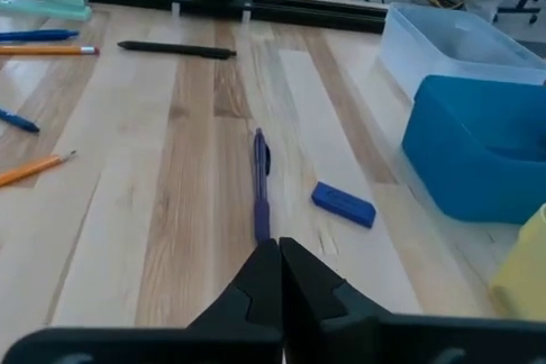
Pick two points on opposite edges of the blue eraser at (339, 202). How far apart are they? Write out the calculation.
Physical span ~ 5.0 cm
Edge pixels: (314, 191), (375, 218)
Span in the image = sqrt((375 - 314)**2 + (218 - 191)**2) = 67 px
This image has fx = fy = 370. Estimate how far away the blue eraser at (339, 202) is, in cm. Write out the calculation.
Distance = focal length * physical span / span in the image = 370 * 5.0 / 67 = 27.6 cm
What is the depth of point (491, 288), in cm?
25.0
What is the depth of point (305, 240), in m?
0.262
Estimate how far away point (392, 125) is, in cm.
39.4
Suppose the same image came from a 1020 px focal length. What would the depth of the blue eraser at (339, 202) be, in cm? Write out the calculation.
Distance = focal length * physical span / span in the image = 1020 * 5.0 / 67 = 76.1 cm
